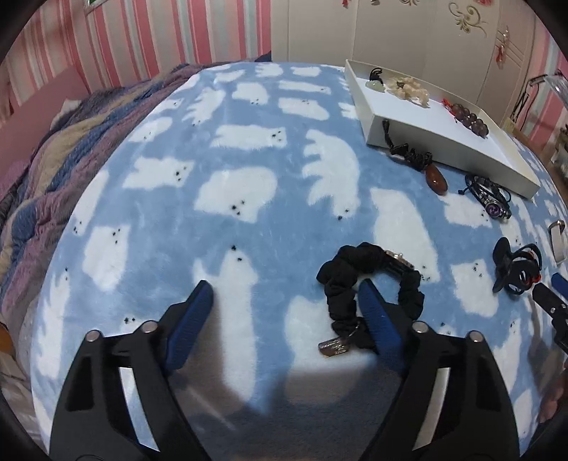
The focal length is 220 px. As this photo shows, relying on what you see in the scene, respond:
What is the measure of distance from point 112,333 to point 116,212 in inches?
3.92

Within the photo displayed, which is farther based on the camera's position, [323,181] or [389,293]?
[323,181]

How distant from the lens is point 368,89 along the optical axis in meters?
0.289

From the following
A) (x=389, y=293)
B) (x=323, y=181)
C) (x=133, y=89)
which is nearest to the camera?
(x=389, y=293)

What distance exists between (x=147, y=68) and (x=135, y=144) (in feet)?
6.589

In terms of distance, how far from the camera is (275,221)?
0.144 meters

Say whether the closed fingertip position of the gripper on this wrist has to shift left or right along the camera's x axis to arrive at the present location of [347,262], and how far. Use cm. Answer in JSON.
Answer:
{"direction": "right", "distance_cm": 3.4}

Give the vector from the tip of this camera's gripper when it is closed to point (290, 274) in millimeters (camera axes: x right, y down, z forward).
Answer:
(4, -7, -6)

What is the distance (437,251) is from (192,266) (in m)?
0.172

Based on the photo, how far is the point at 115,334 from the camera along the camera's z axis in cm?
9.6

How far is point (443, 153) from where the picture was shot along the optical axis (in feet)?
0.581

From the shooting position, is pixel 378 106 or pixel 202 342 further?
pixel 378 106

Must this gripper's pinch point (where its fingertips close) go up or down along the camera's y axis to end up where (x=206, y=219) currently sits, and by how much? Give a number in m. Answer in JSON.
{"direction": "up", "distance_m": 0.039}

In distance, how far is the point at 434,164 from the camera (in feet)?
0.628

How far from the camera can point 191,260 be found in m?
0.127

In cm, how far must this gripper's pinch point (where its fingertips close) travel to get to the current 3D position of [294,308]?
2.0

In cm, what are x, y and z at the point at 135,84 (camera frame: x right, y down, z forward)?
(-105.9, -101.3, 105.0)

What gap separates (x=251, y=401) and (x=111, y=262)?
0.132 m

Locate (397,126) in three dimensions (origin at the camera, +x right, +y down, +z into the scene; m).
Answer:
(0.106, -0.093, 0.170)

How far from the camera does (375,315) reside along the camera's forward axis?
8.8 centimetres

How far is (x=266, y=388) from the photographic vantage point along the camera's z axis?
0.090 m

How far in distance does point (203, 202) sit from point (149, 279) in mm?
67

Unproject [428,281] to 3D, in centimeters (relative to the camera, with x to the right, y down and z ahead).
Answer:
(9.9, 3.7, 12.3)

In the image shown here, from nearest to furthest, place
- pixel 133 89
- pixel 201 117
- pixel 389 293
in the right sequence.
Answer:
pixel 389 293 → pixel 201 117 → pixel 133 89

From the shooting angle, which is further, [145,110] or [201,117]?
[145,110]

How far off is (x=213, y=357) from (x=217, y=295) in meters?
0.036

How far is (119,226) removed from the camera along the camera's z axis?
0.139 meters
